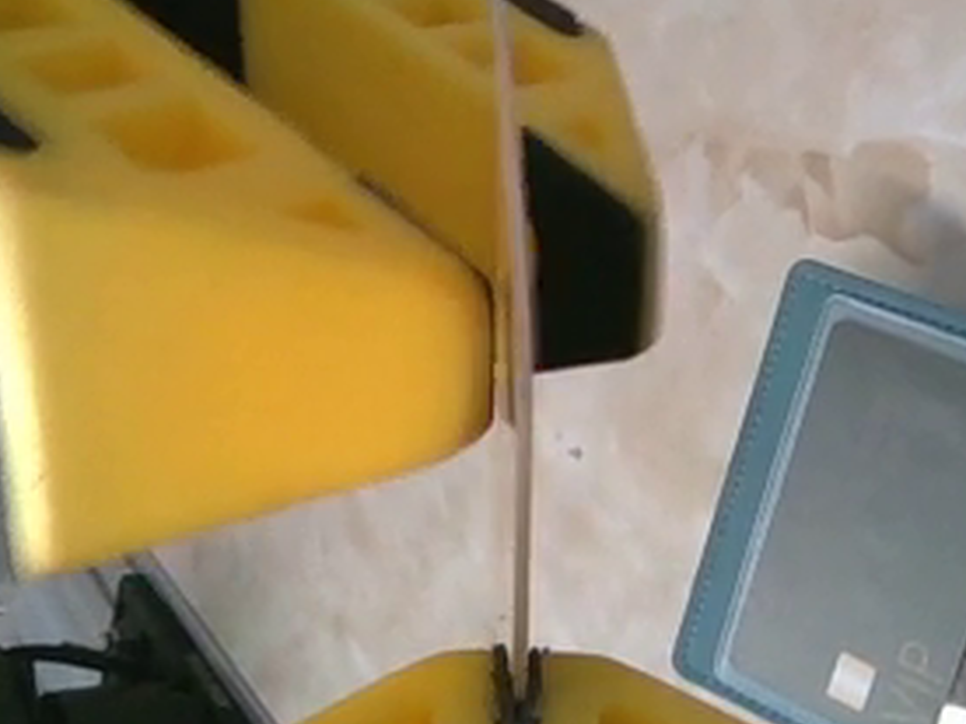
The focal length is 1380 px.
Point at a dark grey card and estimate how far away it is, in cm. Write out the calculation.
Pixel: (922, 473)
Edges: (826, 718), (963, 362)
Size in the image = √((963 - 826)² + (718 - 362)²) = 381 px
Physical size ≈ 8.5 cm
Depth = focal length × physical size / size in the image = 1380 × 8.5 / 381 = 30.8 cm
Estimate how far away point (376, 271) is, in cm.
10.1
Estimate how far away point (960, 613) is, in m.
0.286
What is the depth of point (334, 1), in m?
0.139
